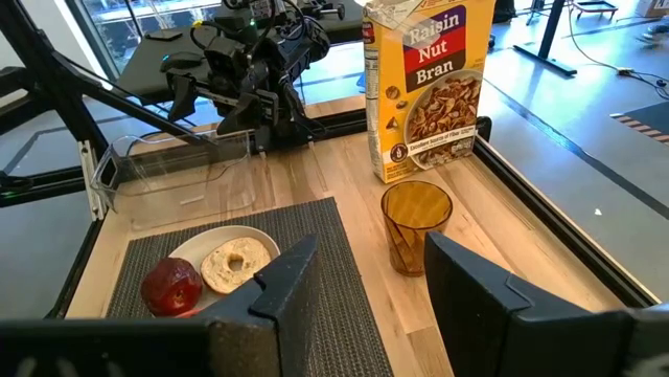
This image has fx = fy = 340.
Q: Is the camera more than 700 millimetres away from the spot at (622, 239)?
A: Yes
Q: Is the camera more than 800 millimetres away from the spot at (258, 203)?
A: No
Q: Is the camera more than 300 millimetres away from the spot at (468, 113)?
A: Yes
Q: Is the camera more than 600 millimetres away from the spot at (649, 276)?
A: Yes
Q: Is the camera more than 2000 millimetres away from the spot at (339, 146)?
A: No
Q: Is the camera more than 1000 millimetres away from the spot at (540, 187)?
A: Yes
